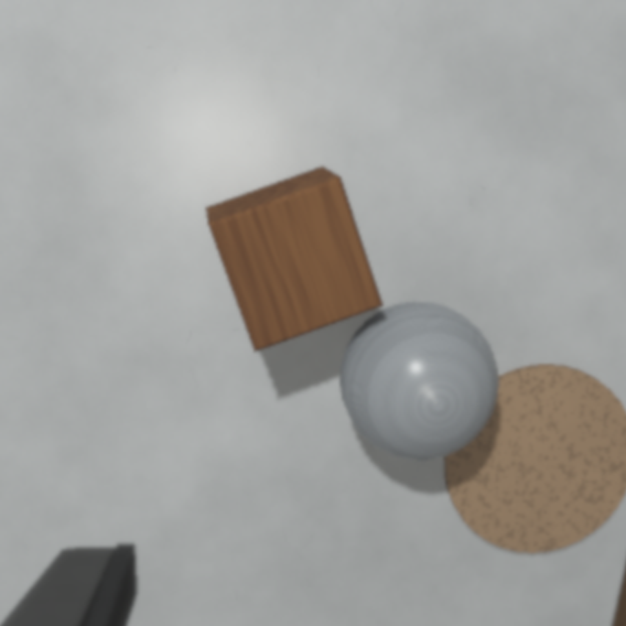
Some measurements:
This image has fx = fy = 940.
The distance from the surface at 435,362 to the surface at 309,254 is 6.1 centimeters.
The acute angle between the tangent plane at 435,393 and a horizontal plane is 9 degrees.
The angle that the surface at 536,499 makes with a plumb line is 90 degrees.
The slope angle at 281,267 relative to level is 0 degrees.
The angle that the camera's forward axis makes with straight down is 15 degrees.
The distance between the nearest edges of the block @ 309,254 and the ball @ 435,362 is 0.8 centimeters.
